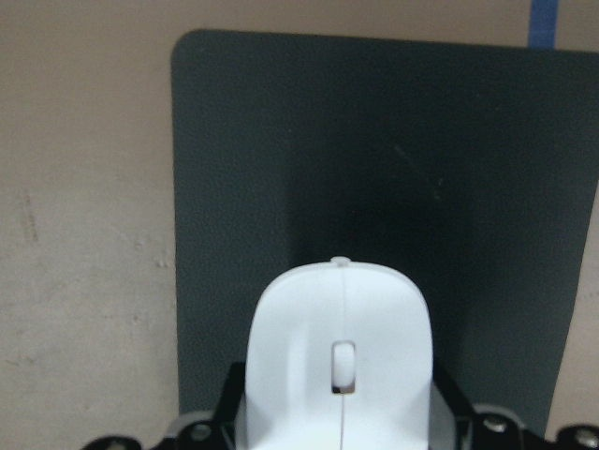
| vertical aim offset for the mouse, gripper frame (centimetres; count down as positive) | -1.9 |
